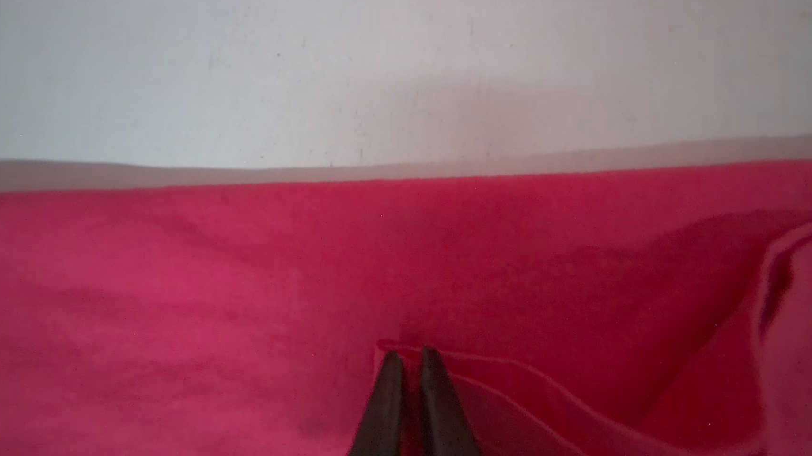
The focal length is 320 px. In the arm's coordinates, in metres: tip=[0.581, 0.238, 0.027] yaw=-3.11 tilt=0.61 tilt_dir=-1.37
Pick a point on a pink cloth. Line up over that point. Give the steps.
Pink cloth: pixel (266, 296)
Spot straight below the gripper: (408, 358)
Offset right in the image ≈ -0.043 m
Offset up in the image ≈ 0.018 m
Image right, in the arm's axes = (cos(yaw), sin(yaw)) = (cos(-3.11), sin(-3.11)) = (-1.000, -0.032)
Image up, in the arm's axes = (-sin(yaw), cos(yaw)) = (0.032, -1.000)
Move = offset right × image right + offset up × image up = -0.043 × (-1.000, -0.032) + 0.018 × (0.032, -1.000) = (0.044, -0.017) m
Target = tip + move = (0.581, 0.238) + (0.044, -0.017) = (0.625, 0.221) m
Distance to move = √(0.044² + (-0.017)²) = 0.047 m
Lined up to begin with (within 0.02 m)? 0.047 ≥ 0.02, so no
